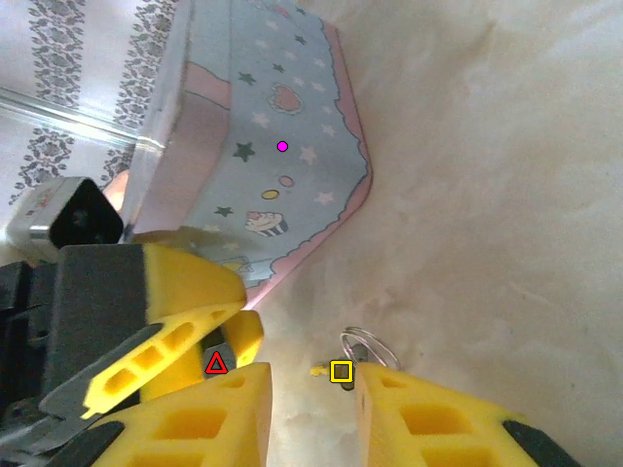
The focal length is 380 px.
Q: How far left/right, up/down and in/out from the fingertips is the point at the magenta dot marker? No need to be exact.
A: 1cm to the left, 4cm up and 6cm forward
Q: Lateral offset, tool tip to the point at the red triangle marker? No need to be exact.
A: 4cm to the left
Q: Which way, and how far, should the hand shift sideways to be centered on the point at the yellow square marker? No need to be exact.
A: 1cm to the right
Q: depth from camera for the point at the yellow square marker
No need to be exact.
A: 14cm
